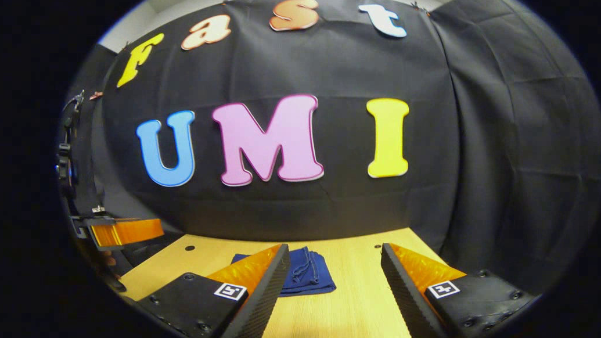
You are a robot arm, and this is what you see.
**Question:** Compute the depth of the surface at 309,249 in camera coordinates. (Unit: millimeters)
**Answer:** 671

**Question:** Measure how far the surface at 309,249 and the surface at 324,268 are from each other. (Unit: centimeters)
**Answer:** 15.7

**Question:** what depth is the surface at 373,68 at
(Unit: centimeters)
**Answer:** 56.6

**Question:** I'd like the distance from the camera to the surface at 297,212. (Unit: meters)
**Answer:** 0.670

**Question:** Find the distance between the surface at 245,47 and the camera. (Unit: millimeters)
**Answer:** 571

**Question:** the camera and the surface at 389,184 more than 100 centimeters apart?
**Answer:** No.

